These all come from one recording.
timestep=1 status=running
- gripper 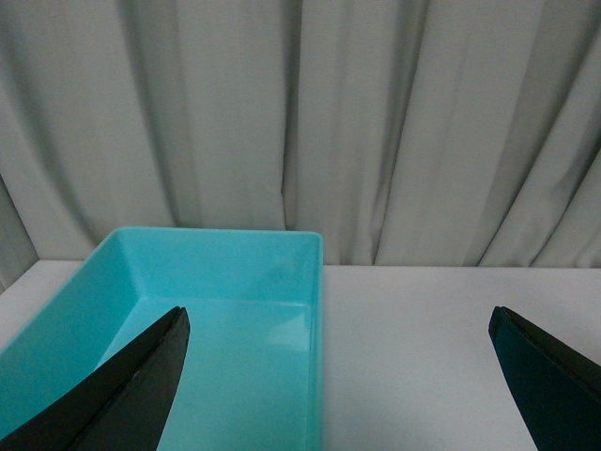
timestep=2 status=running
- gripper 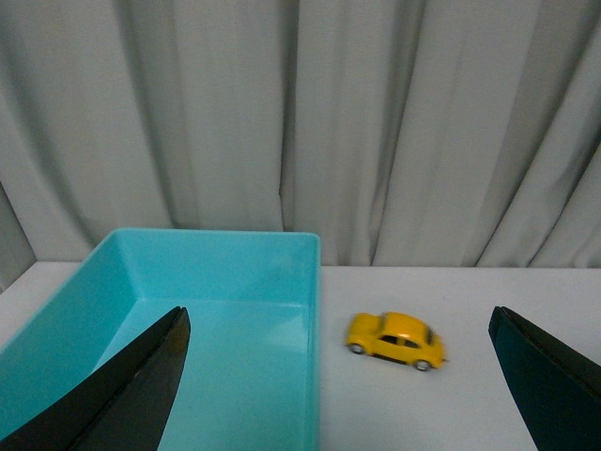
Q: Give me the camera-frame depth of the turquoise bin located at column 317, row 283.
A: 14.3 inches
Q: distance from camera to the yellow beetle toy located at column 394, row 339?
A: 16.0 inches
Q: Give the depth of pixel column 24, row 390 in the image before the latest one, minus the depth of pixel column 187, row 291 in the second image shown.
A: -6.9 inches
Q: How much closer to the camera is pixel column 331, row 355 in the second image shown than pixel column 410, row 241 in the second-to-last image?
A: 4.1 inches
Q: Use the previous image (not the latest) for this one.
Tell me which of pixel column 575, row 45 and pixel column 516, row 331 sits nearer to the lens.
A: pixel column 516, row 331
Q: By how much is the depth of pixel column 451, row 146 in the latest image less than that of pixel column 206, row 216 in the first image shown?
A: 2.8 inches
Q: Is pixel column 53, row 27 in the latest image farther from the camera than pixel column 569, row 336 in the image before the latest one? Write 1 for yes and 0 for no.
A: 0
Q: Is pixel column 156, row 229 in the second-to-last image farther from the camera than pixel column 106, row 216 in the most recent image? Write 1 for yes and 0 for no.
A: 0
